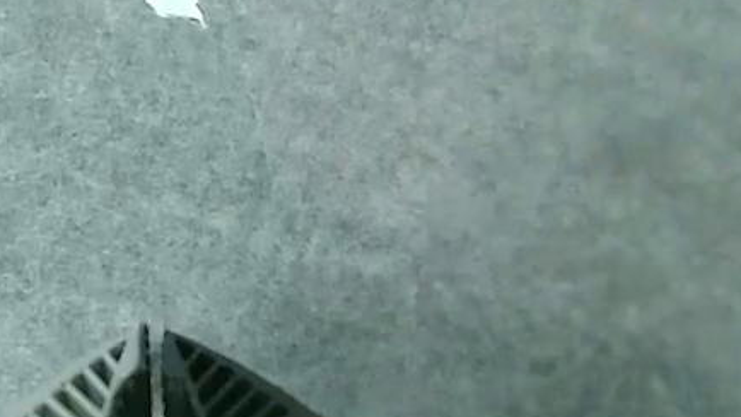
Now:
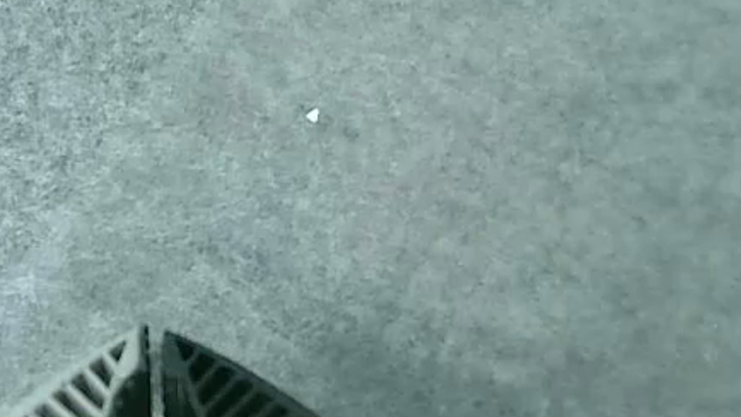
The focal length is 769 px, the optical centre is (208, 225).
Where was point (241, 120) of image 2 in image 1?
[83, 39]
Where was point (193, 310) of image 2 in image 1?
[54, 246]
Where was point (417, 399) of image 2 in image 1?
[288, 302]
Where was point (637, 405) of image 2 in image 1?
[502, 277]
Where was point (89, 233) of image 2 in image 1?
out of view
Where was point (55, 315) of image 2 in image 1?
out of view
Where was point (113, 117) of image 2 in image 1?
out of view
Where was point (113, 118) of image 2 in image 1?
out of view
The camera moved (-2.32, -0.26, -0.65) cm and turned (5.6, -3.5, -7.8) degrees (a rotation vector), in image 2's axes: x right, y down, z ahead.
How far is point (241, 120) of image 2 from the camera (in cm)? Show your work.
Same point in image 1: (83, 39)
Lens distortion: small
Corrected for the turn = (83, 39) rotated by (-5.6, 3.5, 7.8) degrees = (153, 106)
Disparity in x = 153 - 241 = -88 px
Pixels from centre = 153 - 208 = -55 px
Depth = (focal length × move right - pixels from centre × move ahead) / disparity = (769 × (-2.32) - (-55) × (-0.65)) / (-88) = (-1784.08 - 35.75) / (-88) = -1819.83 / (-88) = 20.7 cm
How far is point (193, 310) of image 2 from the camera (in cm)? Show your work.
Same point in image 1: (54, 246)
Lens distortion: small
Corrected for the turn = (54, 246) rotated by (-5.6, 3.5, 7.8) degrees = (95, 303)
Disparity in x = 95 - 193 = -98 px
Pixels from centre = 95 - 208 = -113 px
Depth = (focal length × move right - pixels from centre × move ahead) / disparity = (769 × (-2.32) - (-113) × (-0.65)) / (-98) = (-1784.08 - 73.45) / (-98) = -1857.53 / (-98) = 19.0 cm
